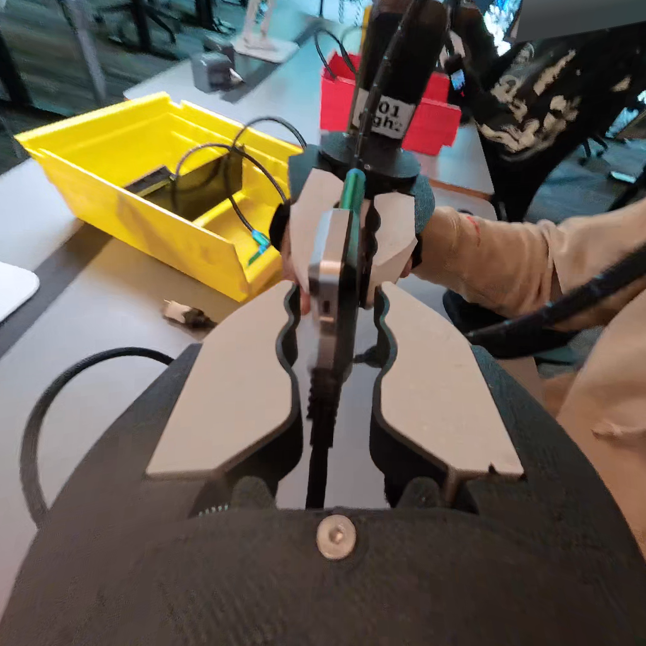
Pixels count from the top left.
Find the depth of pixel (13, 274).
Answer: approx. 15.0 inches
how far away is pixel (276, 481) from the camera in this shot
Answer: approx. 3.3 inches
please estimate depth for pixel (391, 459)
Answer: approx. 2.9 inches
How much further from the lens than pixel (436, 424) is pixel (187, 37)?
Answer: approx. 116.3 inches
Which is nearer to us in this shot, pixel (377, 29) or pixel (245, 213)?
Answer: pixel (377, 29)
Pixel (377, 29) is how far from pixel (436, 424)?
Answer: approx. 8.4 inches
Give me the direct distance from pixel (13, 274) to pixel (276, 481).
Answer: approx. 17.8 inches
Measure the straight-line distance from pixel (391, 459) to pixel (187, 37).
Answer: approx. 163.7 inches
